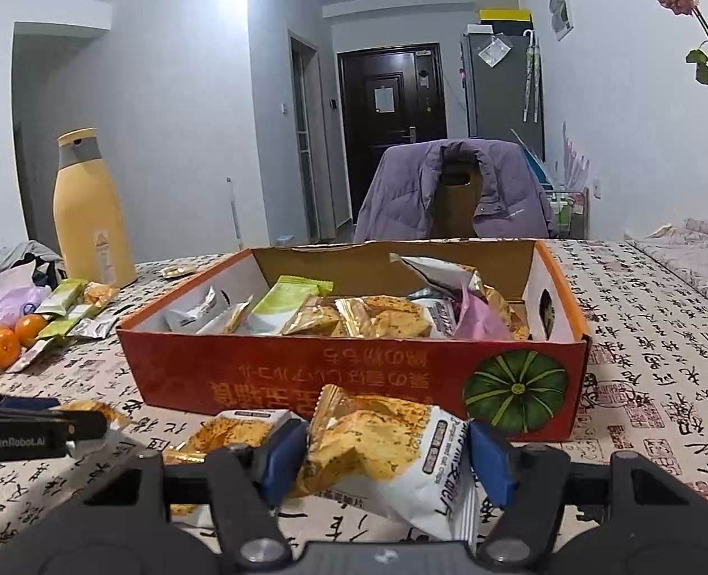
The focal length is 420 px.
closer to camera: the crumpled gold-and-white packet at (387, 457) or the box at (353, 373)? Return JSON. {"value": "crumpled gold-and-white packet"}
Find the distance between point (253, 88) and the camera. Report lengths in centimeters. No need to be exact. Return JSON. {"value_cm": 263}
What is the Euclidean distance between the crumpled gold-and-white packet at (387, 457) and the box at (353, 373), in centimeters? No need to be exact. Return JSON. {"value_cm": 12}
Pick the nearer of point (662, 127) and point (377, 31). Return JSON. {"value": "point (662, 127)"}
